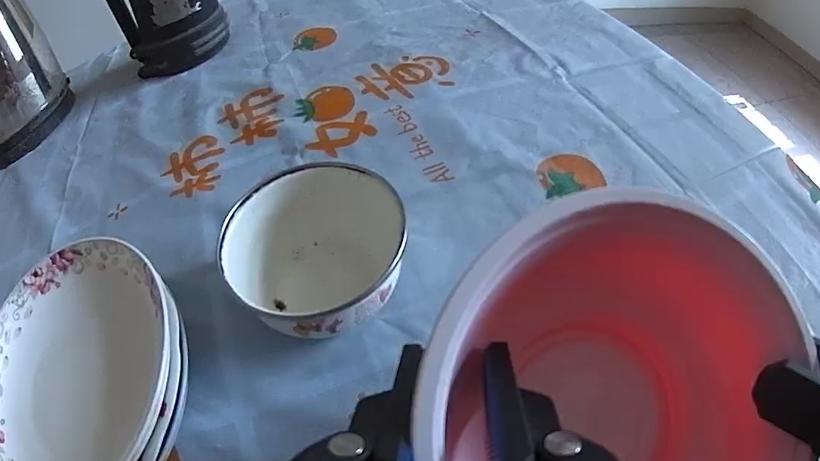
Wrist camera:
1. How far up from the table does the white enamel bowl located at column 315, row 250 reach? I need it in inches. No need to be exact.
2 inches.
